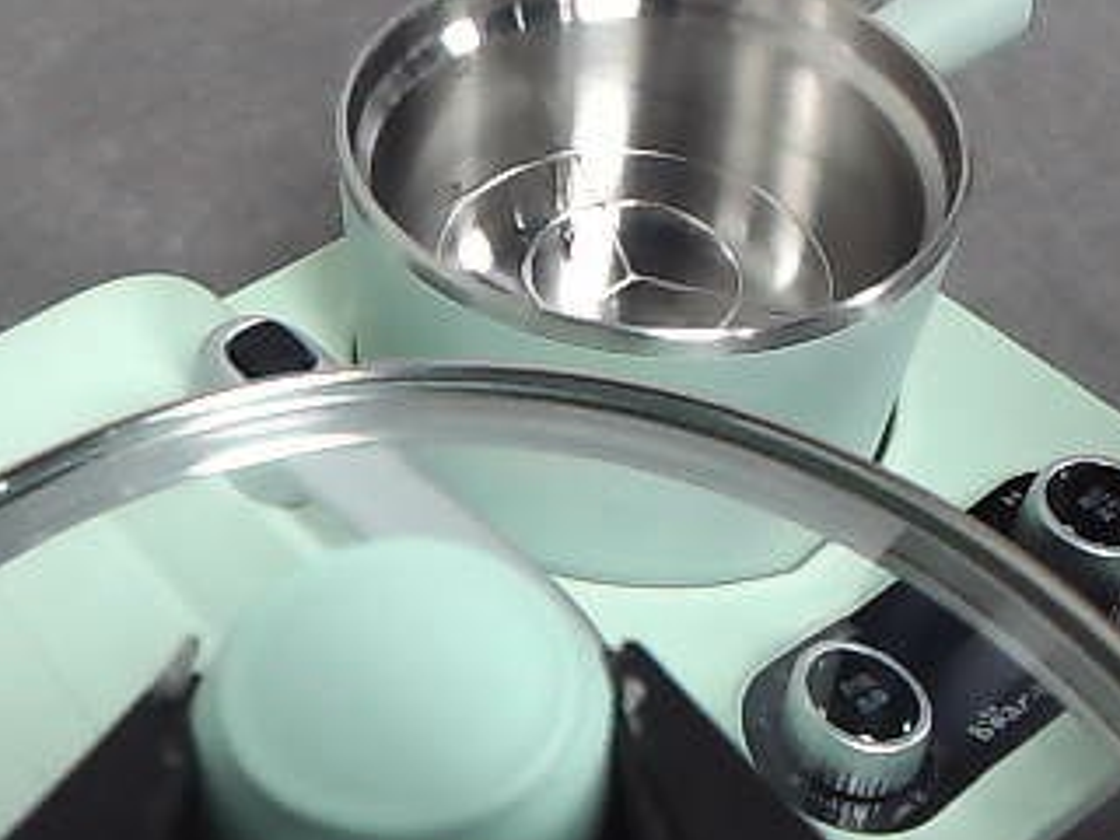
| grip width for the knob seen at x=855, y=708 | 3.1 cm |
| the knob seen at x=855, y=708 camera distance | 35.5 cm |
